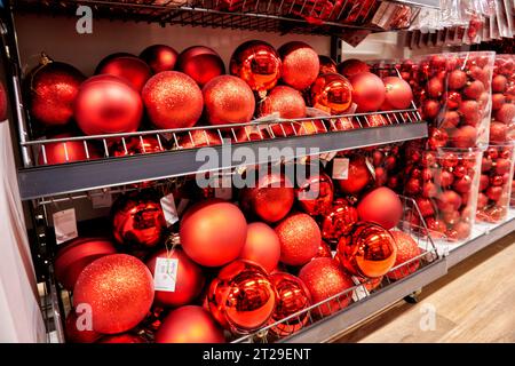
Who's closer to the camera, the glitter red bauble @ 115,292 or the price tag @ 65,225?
glitter red bauble
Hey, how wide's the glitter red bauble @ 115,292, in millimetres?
147
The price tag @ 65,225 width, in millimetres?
45
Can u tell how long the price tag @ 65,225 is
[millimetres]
66
